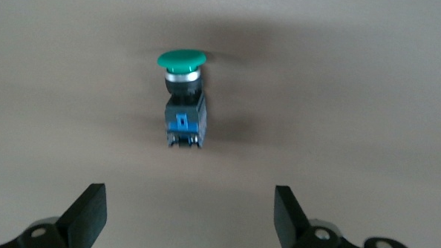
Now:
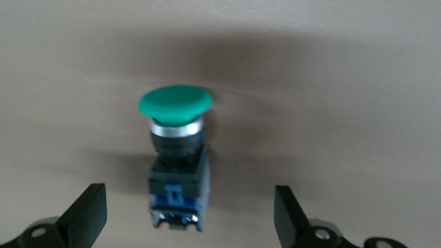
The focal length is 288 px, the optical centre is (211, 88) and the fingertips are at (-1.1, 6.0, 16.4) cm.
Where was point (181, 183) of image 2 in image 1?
[187, 113]
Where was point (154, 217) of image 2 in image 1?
[168, 139]
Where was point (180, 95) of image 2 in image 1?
[185, 54]
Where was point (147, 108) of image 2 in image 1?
[162, 61]
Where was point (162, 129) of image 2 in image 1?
[173, 76]
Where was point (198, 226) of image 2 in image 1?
[199, 145]
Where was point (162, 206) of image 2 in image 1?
[174, 130]
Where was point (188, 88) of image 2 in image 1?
[190, 51]
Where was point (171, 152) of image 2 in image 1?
[179, 92]
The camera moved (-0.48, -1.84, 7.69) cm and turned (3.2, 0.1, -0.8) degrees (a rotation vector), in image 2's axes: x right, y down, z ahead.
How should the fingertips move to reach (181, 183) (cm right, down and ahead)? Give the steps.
Same point in image 1: (187, 113)
Lens distortion: small
Without the rotation = (187, 113) rotated by (-3.2, -0.1, 0.8) degrees = (186, 129)
Parallax in y = 129 - 183 = -54 px
Pixels from centre = 129 - 88 = 41 px
Depth = (focal length * move down - pixels from centre * move ahead) / parallax = (288 * (-1.84) - 41 * 7.69) / (-54) = (-529.92 - 315.29) / (-54) = -845.21 / (-54) = 15.7 cm
Right of the camera = (x - centre x) * depth / focal length = (181 - 211) * 15.7 / 288 = -1.6 cm
Down from the camera = (y - centre y) * depth / focal length = (183 - 88) * 15.7 / 288 = 5.2 cm
From the fingertips = (right, down, depth) - fingertips = (-1.6, 5.2, 15.7) - (-1.1, 6.0, 16.4) = (-0.5, -0.8, -0.7) cm
Between the fingers? yes
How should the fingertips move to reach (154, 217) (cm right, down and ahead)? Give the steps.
Same point in image 1: (168, 139)
Lens distortion: small
Without the rotation = (168, 139) rotated by (-3.2, -0.1, 0.8) degrees = (166, 155)
Parallax in y = 155 - 217 = -62 px
Pixels from centre = 155 - 88 = 67 px
Depth = (focal length * move down - pixels from centre * move ahead) / parallax = (288 * (-1.84) - 67 * 7.69) / (-62) = (-529.92 - 515.23) / (-62) = -1045.15 / (-62) = 16.9 cm
Right of the camera = (x - centre x) * depth / focal length = (154 - 211) * 16.9 / 288 = -3.3 cm
Down from the camera = (y - centre y) * depth / focal length = (217 - 88) * 16.9 / 288 = 7.6 cm
From the fingertips = (right, down, depth) - fingertips = (-3.3, 7.6, 16.9) - (-1.1, 6.0, 16.4) = (-2.2, 1.6, 0.5) cm
Between the fingers? maybe
